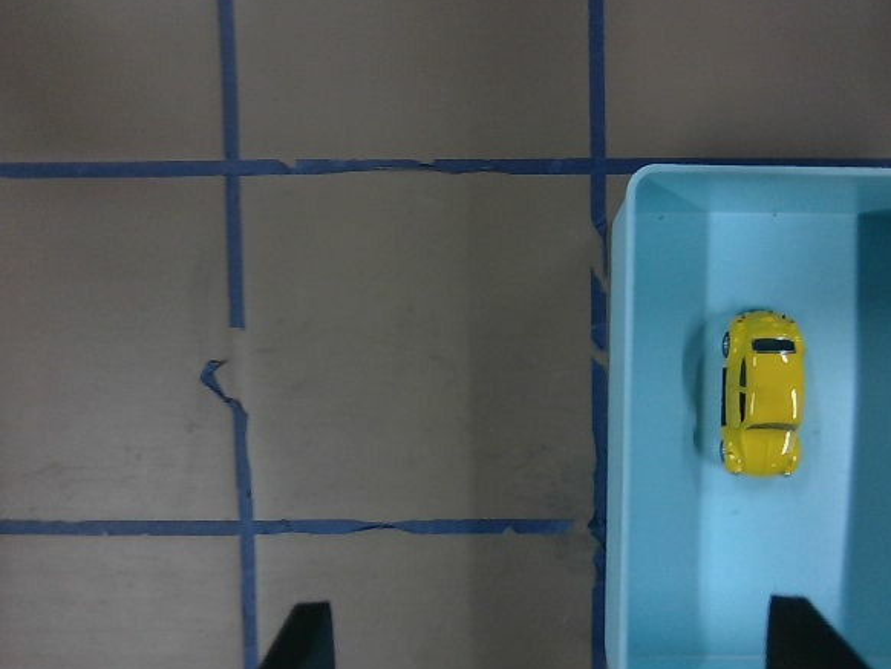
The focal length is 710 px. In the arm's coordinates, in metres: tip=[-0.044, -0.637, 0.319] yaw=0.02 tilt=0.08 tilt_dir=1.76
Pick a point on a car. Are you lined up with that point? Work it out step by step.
Car: at (763, 349)
Spot straight below the gripper: (520, 439)
Error right in the picture ~ 0.148 m
Error up in the picture ~ 0.057 m
Picture right, in the arm's axes = (cos(yaw), sin(yaw)) = (cos(0.02), sin(0.02)) = (1.000, 0.020)
Picture up, in the arm's axes = (-sin(yaw), cos(yaw)) = (-0.020, 1.000)
Move = error right * picture right + error up * picture up = 0.148 * (1.000, 0.020) + 0.057 * (-0.020, 1.000) = (0.147, 0.060) m
Target = tip + move = (-0.044, -0.637) + (0.147, 0.060) = (0.103, -0.577) m
Length of the move = sqrt(0.147**2 + 0.060**2) = 0.159 m
Lined up (within 0.02 m)? 0.159 >= 0.02, so no
